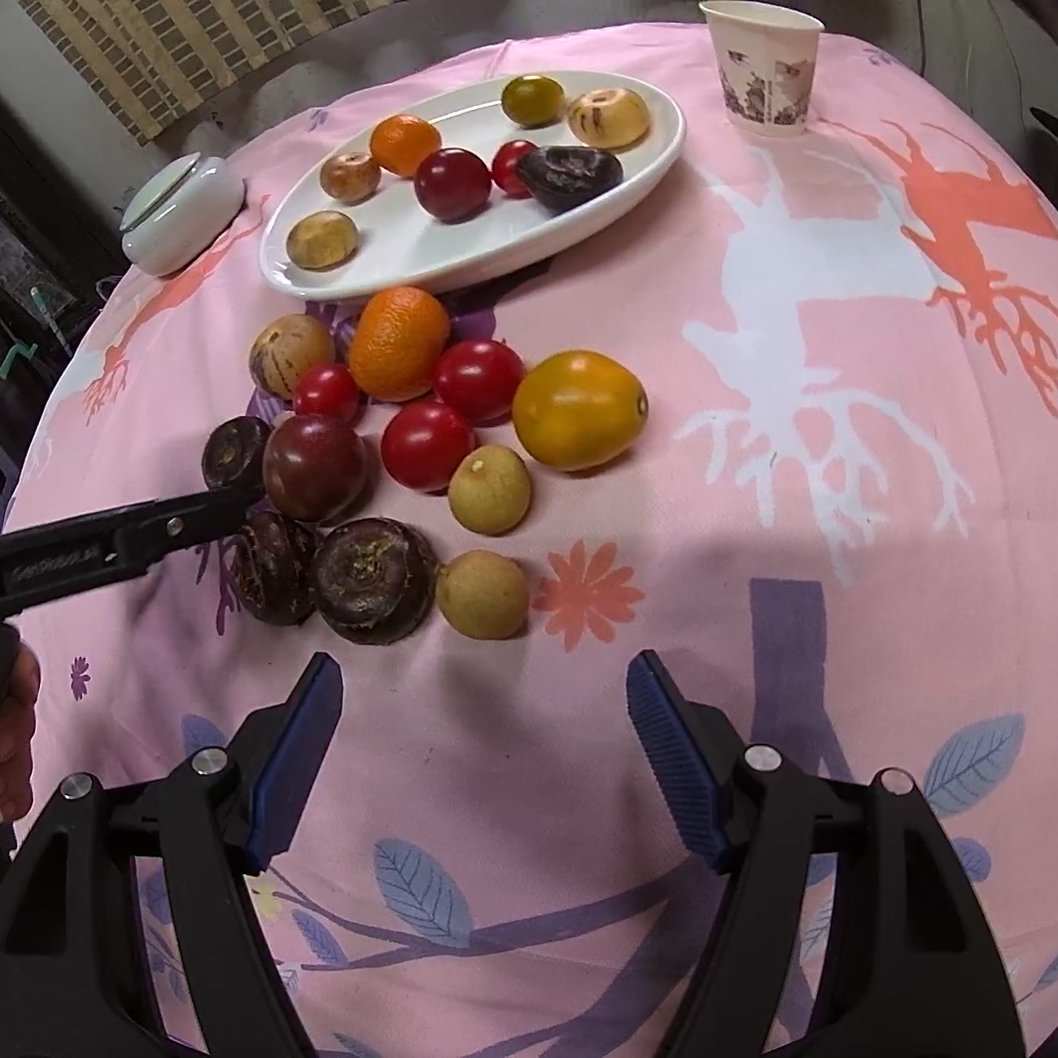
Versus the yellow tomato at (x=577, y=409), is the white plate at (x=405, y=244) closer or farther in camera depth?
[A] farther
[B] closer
[A]
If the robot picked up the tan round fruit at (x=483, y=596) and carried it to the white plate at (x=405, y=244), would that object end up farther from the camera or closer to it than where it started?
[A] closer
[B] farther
[B]
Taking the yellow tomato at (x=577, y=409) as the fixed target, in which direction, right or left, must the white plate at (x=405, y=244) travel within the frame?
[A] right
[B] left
[A]
